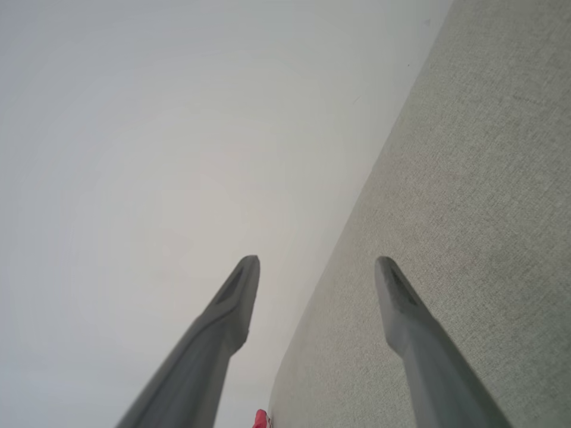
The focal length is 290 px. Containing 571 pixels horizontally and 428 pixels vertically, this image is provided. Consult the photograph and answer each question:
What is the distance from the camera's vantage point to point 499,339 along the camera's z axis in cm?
14.0

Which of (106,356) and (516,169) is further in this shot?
(106,356)

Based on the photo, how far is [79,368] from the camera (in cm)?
99.2

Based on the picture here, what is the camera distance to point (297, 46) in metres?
0.479

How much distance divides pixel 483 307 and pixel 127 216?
2.291 ft

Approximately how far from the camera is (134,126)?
0.574 meters

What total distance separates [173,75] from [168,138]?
11.5 cm

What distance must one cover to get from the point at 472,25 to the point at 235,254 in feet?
1.985

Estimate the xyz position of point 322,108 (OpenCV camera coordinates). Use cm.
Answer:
(6.7, -18.9, 52.4)

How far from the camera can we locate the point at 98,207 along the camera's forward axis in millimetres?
676

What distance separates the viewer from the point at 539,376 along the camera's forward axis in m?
0.118

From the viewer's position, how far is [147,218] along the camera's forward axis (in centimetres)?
68.0

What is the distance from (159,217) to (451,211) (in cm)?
62.0

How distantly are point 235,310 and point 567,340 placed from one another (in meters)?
0.137

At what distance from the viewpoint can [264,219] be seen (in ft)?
2.144

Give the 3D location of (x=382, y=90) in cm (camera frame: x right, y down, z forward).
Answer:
(16.8, -21.4, 49.7)

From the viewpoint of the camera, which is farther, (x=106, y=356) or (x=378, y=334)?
(x=106, y=356)

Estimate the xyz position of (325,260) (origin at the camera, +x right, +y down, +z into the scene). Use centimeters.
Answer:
(9.5, 11.1, 69.7)

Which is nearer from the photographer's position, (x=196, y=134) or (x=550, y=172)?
(x=550, y=172)

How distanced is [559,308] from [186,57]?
56.9 centimetres

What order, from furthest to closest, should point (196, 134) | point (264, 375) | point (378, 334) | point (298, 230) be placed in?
point (264, 375)
point (298, 230)
point (196, 134)
point (378, 334)

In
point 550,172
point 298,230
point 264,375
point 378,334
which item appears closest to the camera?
point 550,172

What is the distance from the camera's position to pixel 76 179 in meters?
0.645
